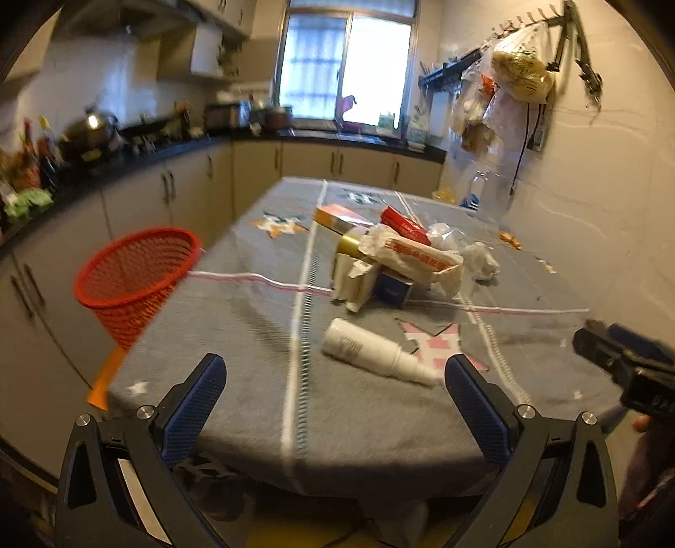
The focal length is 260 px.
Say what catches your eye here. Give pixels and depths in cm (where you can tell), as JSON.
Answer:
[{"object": "red box", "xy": [405, 226], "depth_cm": 28.7}, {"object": "white bottle", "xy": [371, 352], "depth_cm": 19.3}, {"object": "white printed wrapper", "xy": [416, 255], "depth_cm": 25.3}, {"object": "red mesh basket", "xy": [135, 274]}, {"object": "grey star-print cloth", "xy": [236, 337], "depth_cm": 21.4}]

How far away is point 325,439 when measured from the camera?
15.0 cm

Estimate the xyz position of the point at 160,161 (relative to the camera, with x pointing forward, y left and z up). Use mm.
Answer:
(822, 737, 499)

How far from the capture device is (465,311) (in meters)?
0.290

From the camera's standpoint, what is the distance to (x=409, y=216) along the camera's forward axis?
0.559 metres

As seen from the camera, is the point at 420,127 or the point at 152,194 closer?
the point at 152,194

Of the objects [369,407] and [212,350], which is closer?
[369,407]

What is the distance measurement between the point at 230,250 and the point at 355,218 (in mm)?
206

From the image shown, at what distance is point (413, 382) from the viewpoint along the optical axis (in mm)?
195

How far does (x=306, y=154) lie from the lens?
153.3 cm

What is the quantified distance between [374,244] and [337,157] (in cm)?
148.4

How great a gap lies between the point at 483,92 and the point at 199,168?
1.454m

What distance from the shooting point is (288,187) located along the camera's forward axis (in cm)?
62.2

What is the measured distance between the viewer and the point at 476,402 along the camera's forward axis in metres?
0.076

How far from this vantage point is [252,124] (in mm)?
1749

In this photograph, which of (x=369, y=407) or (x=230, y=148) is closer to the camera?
(x=369, y=407)

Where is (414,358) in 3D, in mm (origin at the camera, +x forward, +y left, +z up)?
(198, -64, -64)

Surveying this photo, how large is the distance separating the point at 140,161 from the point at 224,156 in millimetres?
801
